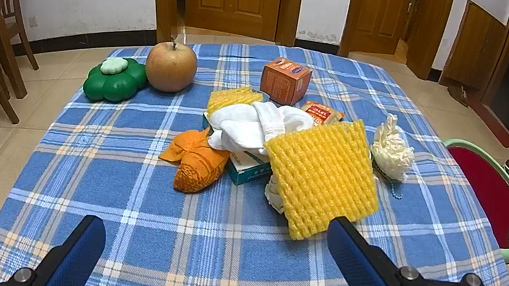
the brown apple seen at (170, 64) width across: 6 centimeters
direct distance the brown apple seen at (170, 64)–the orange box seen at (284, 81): 14 centimeters
